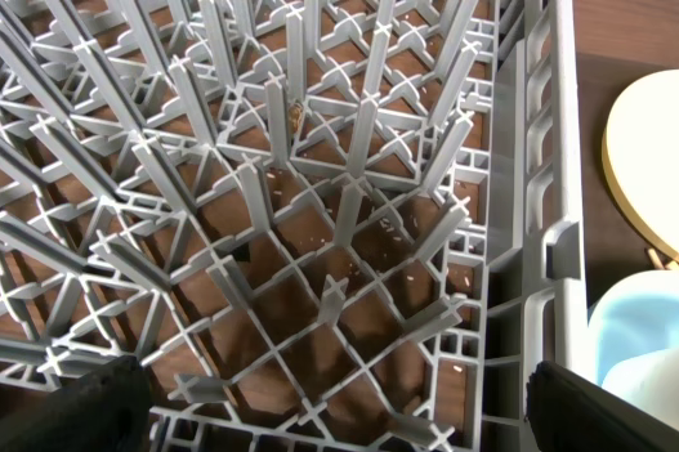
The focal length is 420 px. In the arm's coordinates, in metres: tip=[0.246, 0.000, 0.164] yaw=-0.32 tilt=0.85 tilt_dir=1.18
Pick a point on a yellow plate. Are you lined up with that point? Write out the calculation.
Yellow plate: at (674, 152)
Where the gripper would land if lowered vertically: (312, 396)
Error right in the picture: about 0.284 m
Error up in the picture: about 0.186 m
Picture right, in the arm's axes = (cos(yaw), sin(yaw)) = (cos(-0.32), sin(-0.32)) = (0.949, -0.315)
Picture up, in the arm's axes = (-sin(yaw), cos(yaw)) = (0.315, 0.949)
Move = error right * picture right + error up * picture up = 0.284 * (0.949, -0.315) + 0.186 * (0.315, 0.949) = (0.328, 0.087) m
Target = tip + move = (0.246, 0.000) + (0.328, 0.087) = (0.574, 0.087) m
Distance to move = sqrt(0.328^2 + 0.087^2) = 0.339 m
Lined up (within 0.02 m)? 0.339 >= 0.02, so no
